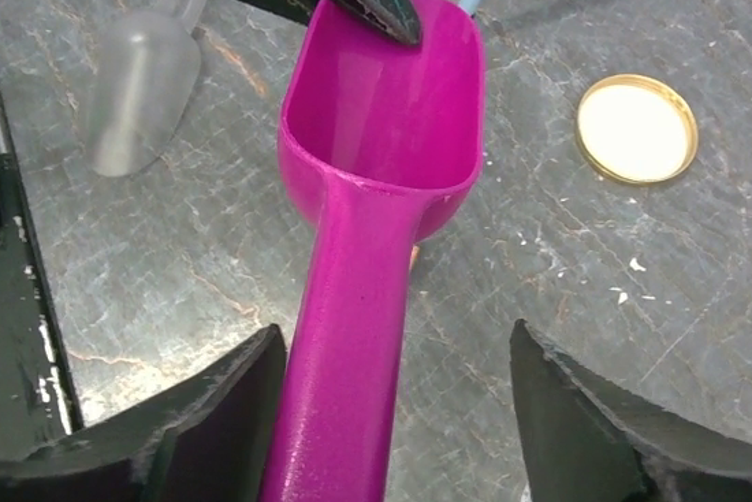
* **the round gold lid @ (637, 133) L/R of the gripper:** right
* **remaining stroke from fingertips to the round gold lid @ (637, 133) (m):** 0.257
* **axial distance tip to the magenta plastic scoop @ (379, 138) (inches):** 3.3
